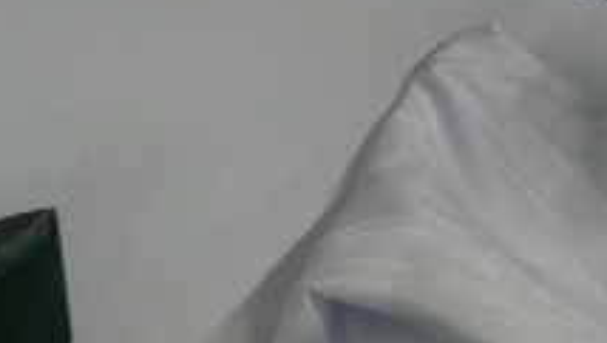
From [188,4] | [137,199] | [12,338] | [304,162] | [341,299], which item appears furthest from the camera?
[188,4]

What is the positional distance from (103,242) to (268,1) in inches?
5.63

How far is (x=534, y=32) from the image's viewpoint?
34.6 centimetres

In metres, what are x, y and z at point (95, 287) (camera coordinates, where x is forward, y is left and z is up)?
(0.145, 0.049, -0.028)

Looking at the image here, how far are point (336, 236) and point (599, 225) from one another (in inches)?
5.35

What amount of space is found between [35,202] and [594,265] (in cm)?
19.0

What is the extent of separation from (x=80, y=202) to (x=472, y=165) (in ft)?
0.477

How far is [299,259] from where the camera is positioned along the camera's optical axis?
174 mm

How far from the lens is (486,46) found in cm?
30.2

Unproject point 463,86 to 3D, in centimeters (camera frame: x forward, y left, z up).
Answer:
(27.0, -7.0, 3.7)

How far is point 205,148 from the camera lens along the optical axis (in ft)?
0.620

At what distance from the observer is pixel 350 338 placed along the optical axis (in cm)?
14.7

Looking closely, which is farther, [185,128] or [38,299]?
[185,128]

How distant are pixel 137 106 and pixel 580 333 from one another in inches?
5.57

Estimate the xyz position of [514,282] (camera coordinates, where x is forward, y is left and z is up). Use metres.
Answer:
(0.170, -0.059, -0.031)

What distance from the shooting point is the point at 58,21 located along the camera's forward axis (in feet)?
0.660

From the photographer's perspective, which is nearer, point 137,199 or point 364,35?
point 137,199

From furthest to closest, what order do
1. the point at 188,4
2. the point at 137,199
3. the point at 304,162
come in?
the point at 188,4 → the point at 304,162 → the point at 137,199

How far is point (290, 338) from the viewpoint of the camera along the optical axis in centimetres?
14.4

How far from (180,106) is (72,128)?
0.117 ft

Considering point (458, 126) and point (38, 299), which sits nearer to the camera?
point (38, 299)

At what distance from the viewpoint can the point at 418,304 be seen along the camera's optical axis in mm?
140

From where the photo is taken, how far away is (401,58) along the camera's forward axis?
0.271 meters
